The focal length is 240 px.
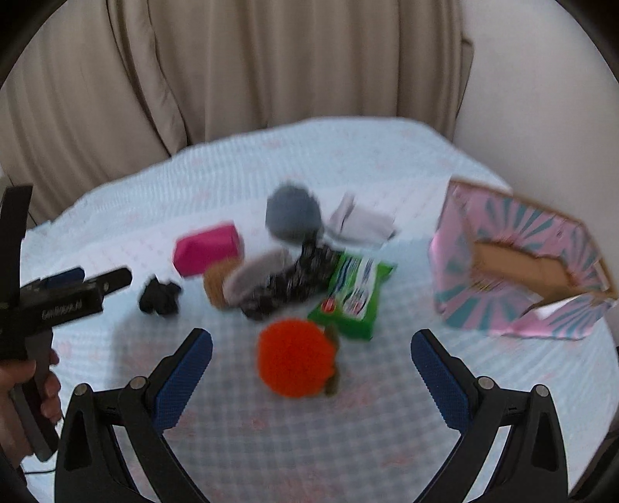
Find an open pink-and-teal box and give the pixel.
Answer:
(522, 267)

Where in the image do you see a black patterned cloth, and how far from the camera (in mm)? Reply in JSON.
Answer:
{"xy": [288, 277], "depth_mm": 279}

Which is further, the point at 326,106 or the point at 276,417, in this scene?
the point at 326,106

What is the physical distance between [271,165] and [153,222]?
11.17 inches

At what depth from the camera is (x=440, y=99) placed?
25.92 inches

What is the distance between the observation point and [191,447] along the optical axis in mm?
170

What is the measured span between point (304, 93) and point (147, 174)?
0.56 m

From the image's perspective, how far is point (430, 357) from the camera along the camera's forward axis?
9.0 centimetres

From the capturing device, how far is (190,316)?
0.28m

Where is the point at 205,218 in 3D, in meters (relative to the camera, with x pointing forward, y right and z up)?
(0.399, -0.189, 0.080)

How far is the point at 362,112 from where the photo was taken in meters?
0.73

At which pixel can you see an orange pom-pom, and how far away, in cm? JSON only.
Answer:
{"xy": [296, 358], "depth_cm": 18.5}

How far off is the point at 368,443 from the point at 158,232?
0.46m

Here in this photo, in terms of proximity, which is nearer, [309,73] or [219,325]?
[219,325]

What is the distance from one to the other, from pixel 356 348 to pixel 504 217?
28.5cm

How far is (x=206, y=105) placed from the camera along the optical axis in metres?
0.59

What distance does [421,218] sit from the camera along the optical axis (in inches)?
14.66

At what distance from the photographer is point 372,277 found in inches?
10.38

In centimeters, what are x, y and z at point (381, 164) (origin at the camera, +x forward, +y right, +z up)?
(48.7, 16.3, 22.1)

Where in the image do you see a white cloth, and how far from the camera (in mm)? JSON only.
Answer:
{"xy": [360, 223], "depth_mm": 366}

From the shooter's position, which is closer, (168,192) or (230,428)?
(230,428)

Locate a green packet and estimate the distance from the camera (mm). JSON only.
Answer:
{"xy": [354, 296], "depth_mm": 257}
